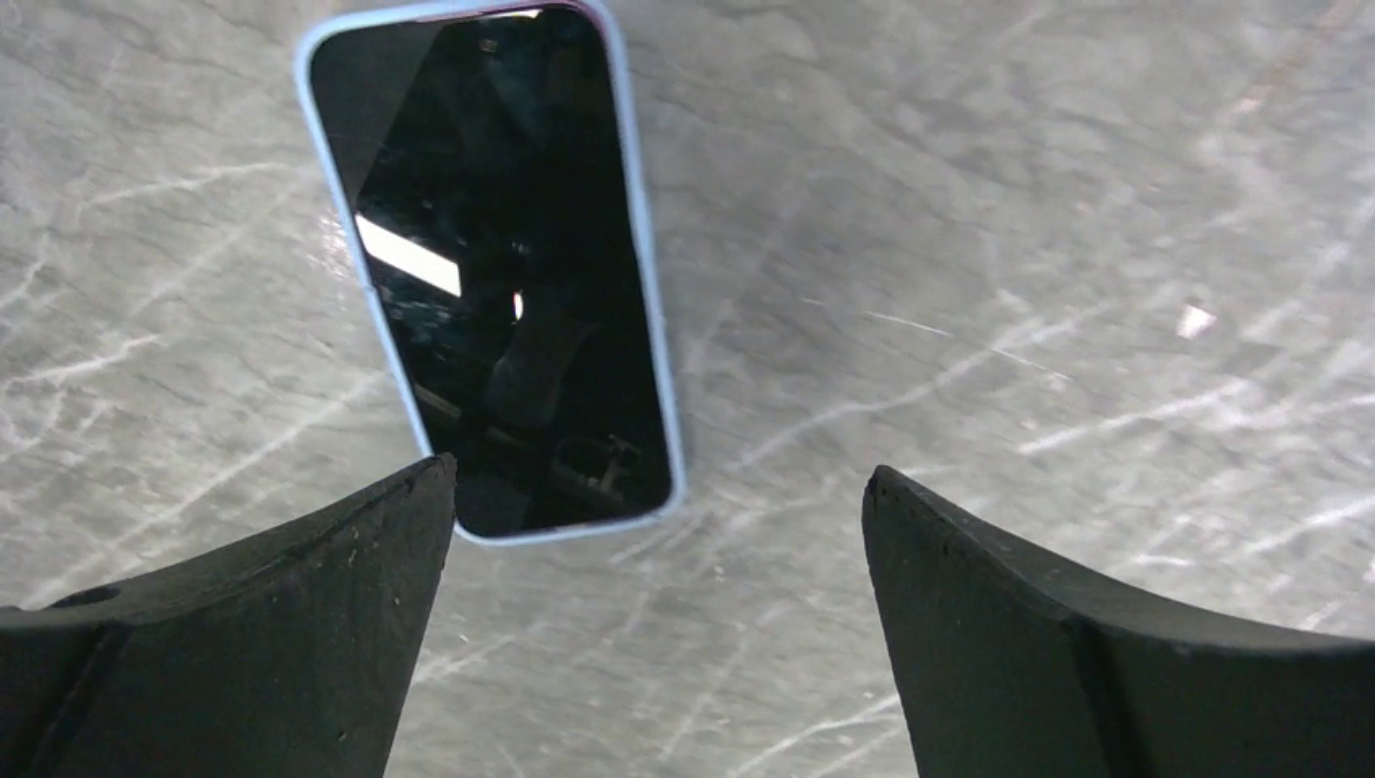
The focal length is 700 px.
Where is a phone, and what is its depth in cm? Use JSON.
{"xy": [466, 96], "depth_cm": 16.9}
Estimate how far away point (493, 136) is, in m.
0.174
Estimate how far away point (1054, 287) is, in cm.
21.8
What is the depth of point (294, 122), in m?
0.172
